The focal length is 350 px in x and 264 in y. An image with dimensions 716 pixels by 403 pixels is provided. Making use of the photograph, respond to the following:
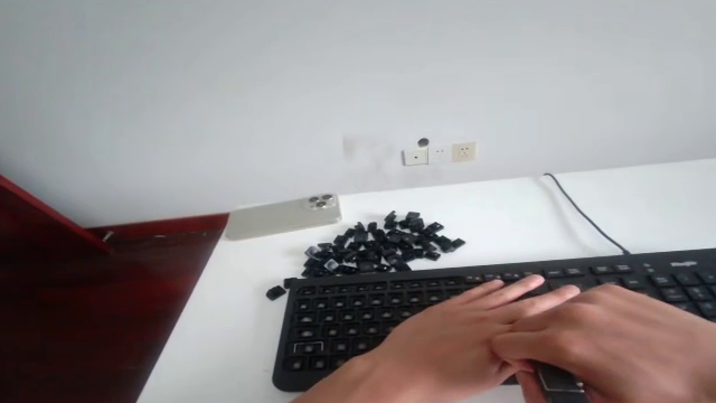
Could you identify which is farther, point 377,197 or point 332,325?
point 377,197

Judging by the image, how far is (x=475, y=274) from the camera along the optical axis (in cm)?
32.3

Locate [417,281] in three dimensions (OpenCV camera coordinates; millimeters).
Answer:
(60, 106, 333)

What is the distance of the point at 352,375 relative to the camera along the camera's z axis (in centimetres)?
21.8

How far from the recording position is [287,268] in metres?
0.405

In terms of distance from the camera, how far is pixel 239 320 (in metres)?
0.348

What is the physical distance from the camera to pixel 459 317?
0.254m

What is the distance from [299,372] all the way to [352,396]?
0.295ft

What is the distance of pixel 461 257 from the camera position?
37.3cm

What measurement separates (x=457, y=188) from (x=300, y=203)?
224 mm

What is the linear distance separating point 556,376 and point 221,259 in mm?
404

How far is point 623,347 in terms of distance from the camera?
161 millimetres

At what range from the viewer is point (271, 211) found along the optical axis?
0.512m

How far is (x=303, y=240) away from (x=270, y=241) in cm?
4.8

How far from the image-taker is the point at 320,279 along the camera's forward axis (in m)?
0.358

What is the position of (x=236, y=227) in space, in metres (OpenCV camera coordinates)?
(-0.169, 0.050, 0.498)

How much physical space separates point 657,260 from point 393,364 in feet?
0.929

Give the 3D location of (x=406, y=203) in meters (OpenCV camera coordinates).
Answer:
(0.066, 0.006, 0.477)

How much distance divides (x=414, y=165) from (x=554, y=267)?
106.0 centimetres
